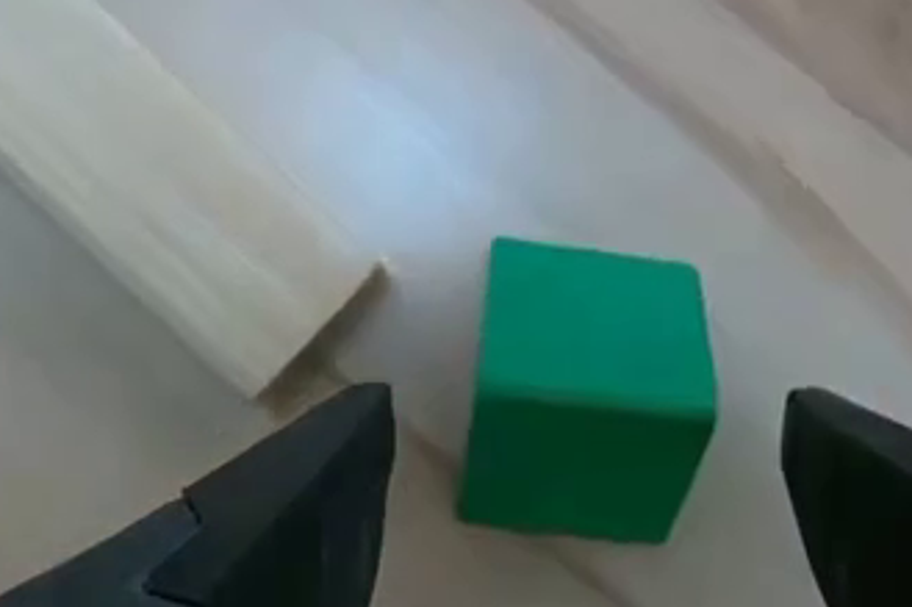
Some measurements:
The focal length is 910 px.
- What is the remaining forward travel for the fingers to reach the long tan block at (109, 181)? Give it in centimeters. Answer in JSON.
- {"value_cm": 2.2}
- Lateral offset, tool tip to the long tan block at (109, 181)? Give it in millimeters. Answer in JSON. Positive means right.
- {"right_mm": -65}
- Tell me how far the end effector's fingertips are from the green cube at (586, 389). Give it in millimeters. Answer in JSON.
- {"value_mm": 4}
